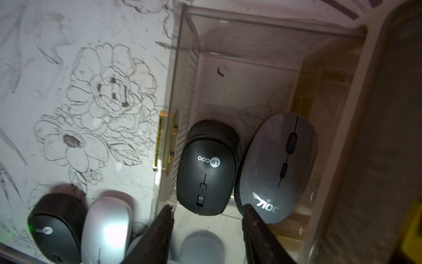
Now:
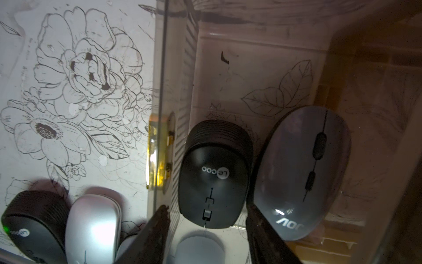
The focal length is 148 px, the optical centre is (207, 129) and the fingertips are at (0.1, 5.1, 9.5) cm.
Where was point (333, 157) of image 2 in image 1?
[303, 156]
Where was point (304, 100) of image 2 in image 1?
[283, 108]
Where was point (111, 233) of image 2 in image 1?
[124, 233]
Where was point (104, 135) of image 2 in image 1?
[121, 145]
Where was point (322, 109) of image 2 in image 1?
[295, 114]
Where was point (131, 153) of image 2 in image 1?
[143, 160]
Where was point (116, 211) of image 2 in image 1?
[128, 212]
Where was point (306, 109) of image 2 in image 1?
[282, 114]
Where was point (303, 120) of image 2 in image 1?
[279, 122]
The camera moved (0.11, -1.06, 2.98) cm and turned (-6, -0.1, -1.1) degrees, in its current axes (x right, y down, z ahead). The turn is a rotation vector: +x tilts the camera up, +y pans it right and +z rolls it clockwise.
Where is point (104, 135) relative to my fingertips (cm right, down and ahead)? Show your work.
Same point in image 1: (121, 145)
Lens distortion: small
Corrected for the turn = (121, 145) rotated by (6, 0.1, 1.1) degrees = (122, 128)
Parallax in x = 122 − 104 = 18 px
Pixels from centre = 122 − 207 = -85 px
Depth = (focal length × move right − pixels from centre × move ahead) / parallax = (148 × 0.11 − (-85) × 2.98) / 18 = (16.28 − (-253.3)) / 18 = 269.58 / 18 = 15.0 cm
Right of the camera = (x − centre x) × depth / focal length = (104 − 207) × 15.0 / 148 = -10.4 cm
Down from the camera = (y − centre y) × depth / focal length = (135 − 129) × 15.0 / 148 = 0.6 cm
Offset = (right, down, depth) − fingertips = (-10.4, 0.6, 15.0) − (0.1, 5.1, 9.5) = (-10.5, -4.5, 5.5) cm
Between the fingers? no
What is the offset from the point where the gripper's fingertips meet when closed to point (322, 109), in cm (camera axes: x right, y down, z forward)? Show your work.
Same point in image 1: (295, 114)
Lens distortion: small
Corrected for the turn = (295, 114) rotated by (6, 0.1, 1.1) degrees = (297, 100)
Parallax in x = 297 − 322 = -25 px
Pixels from centre = 297 − 207 = 90 px
Depth = (focal length × move right − pixels from centre × move ahead) / parallax = (148 × 0.11 − 90 × 2.98) / (-25) = (16.28 − 268.2) / (-25) = -251.92 / (-25) = 10.1 cm
Right of the camera = (x − centre x) × depth / focal length = (322 − 207) × 10.1 / 148 = 7.8 cm
Down from the camera = (y − centre y) × depth / focal length = (109 − 129) × 10.1 / 148 = -1.4 cm
Offset = (right, down, depth) − fingertips = (7.8, -1.4, 10.1) − (0.1, 5.1, 9.5) = (7.7, -6.5, 0.6) cm
Between the fingers? no
